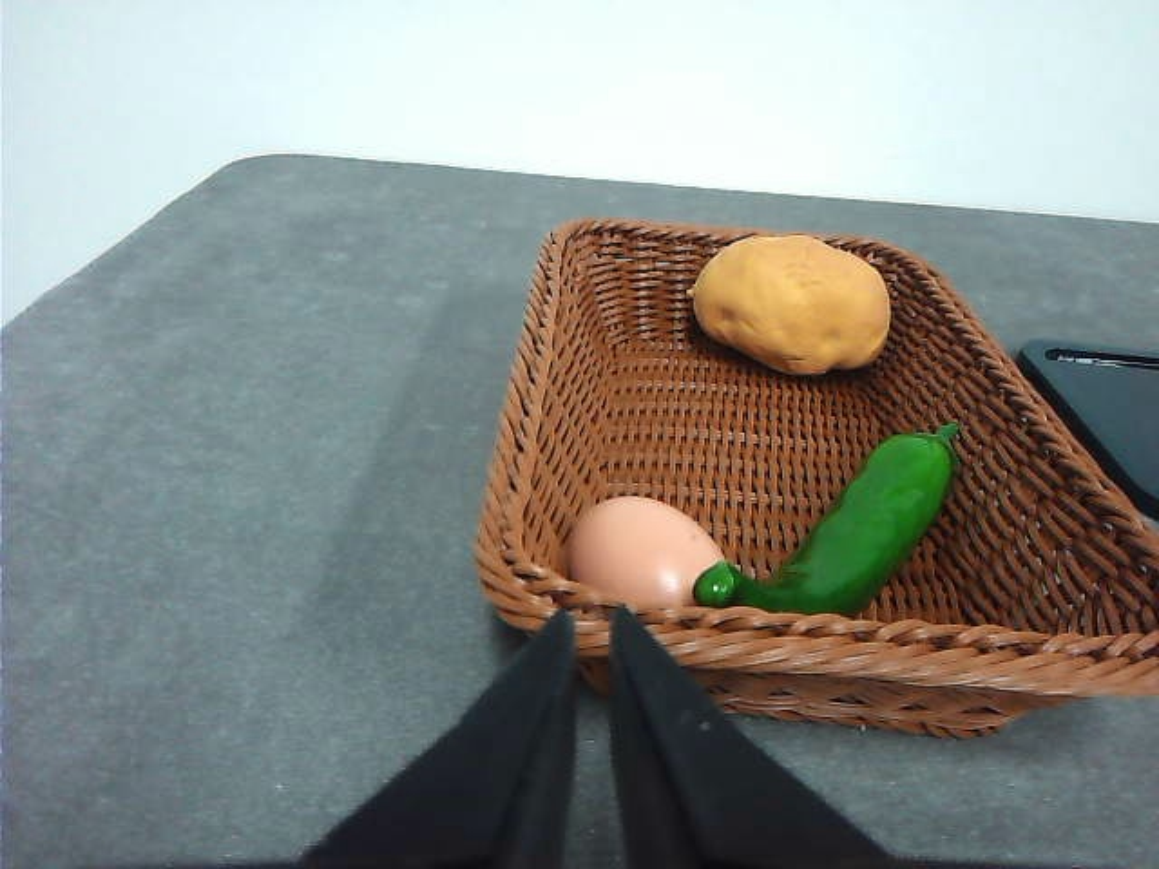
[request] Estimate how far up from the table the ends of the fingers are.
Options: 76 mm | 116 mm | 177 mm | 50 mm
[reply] 116 mm
